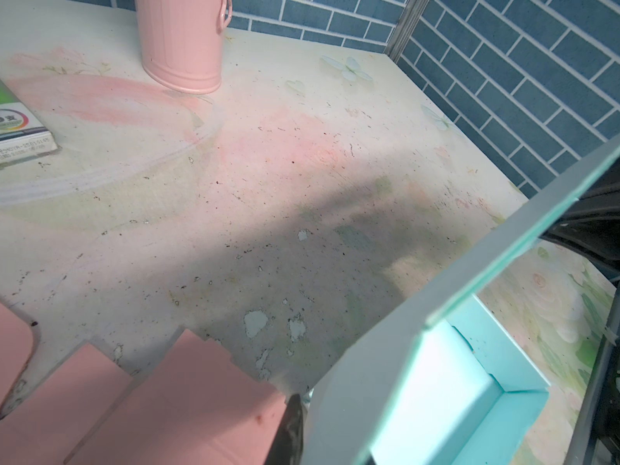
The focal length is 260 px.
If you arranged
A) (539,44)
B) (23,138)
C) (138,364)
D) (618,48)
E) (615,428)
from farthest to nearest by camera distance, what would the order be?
(539,44) > (618,48) > (615,428) > (23,138) > (138,364)

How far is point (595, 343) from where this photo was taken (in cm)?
35.3

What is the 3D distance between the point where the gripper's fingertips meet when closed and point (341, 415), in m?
0.016

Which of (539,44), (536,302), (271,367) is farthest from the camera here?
(539,44)

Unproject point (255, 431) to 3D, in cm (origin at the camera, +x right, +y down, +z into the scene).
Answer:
(-3.6, 12.4, 16.6)

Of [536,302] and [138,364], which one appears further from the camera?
[536,302]

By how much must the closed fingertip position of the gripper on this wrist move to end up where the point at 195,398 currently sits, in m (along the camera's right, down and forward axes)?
(-0.076, 0.044, 0.076)

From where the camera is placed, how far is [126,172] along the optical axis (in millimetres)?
249

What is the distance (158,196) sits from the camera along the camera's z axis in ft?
0.803

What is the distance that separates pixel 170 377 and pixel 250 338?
57 millimetres

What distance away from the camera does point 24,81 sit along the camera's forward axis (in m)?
0.269

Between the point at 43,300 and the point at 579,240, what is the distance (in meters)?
0.342

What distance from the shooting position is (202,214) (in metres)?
0.250

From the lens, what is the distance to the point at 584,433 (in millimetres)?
258

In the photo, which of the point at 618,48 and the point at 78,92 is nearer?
the point at 78,92

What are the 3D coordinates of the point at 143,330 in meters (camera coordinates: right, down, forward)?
(-0.115, 0.064, 0.179)

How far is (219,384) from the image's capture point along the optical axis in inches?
6.88

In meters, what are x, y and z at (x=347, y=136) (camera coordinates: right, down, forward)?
(0.059, -0.138, 0.424)

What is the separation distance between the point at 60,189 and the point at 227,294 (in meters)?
0.156

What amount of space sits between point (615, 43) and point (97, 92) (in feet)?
2.594

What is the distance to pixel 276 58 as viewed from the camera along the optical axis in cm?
48.6

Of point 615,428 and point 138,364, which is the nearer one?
point 138,364

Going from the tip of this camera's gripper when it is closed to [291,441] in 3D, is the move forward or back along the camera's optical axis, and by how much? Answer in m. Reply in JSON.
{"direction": "back", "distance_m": 0.023}

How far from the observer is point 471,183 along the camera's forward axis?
49.4cm

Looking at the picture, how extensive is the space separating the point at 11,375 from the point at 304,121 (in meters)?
0.381

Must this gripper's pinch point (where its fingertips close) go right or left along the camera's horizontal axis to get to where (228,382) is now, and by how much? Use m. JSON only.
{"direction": "left", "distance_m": 0.059}

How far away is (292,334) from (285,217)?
11.8cm
